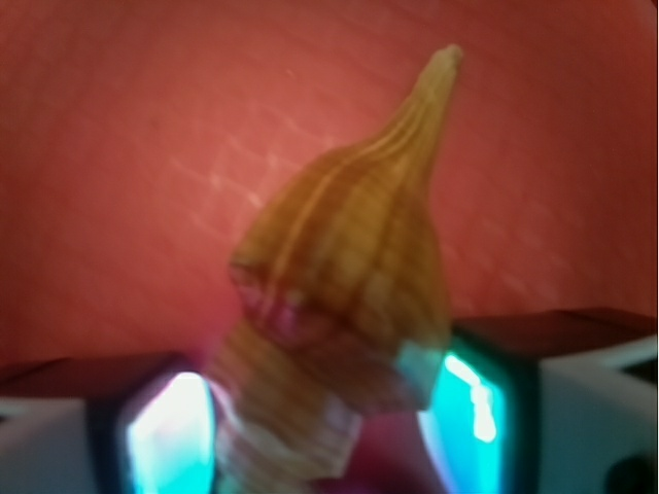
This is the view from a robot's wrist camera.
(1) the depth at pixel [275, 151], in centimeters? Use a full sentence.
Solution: From the viewpoint of this photo, pixel [275, 151] is 7.5 centimeters away.
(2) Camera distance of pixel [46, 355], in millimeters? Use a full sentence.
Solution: Pixel [46, 355] appears at a camera distance of 70 millimeters.
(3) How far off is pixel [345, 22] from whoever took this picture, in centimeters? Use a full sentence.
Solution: The range from the camera to pixel [345, 22] is 7.7 centimeters.
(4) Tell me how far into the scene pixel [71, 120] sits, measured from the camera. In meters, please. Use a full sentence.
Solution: Along the camera's viewing axis, pixel [71, 120] is 0.072 meters out.
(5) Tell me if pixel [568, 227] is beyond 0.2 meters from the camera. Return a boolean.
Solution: False
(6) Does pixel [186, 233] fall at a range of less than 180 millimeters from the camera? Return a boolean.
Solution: True
